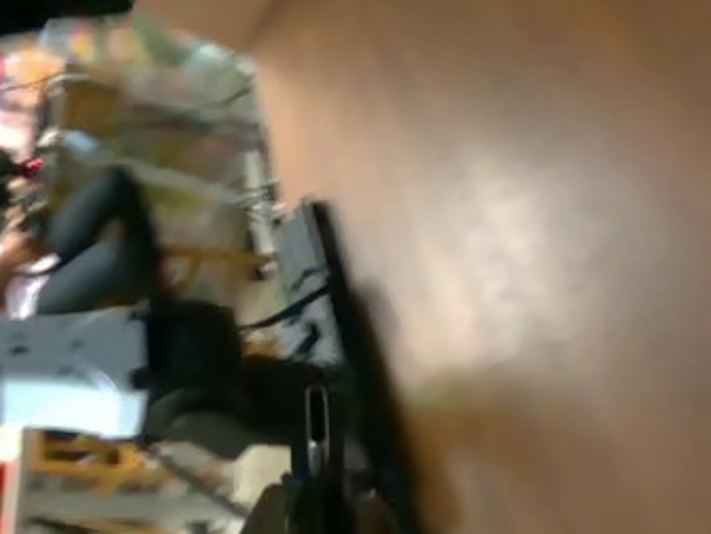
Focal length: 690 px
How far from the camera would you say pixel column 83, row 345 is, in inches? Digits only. 15.4
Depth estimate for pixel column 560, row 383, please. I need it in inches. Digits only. 14.3
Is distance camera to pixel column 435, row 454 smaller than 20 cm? No.
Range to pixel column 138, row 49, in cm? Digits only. 248.6
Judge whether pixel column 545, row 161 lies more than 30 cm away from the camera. Yes.
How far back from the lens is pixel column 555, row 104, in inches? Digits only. 16.2
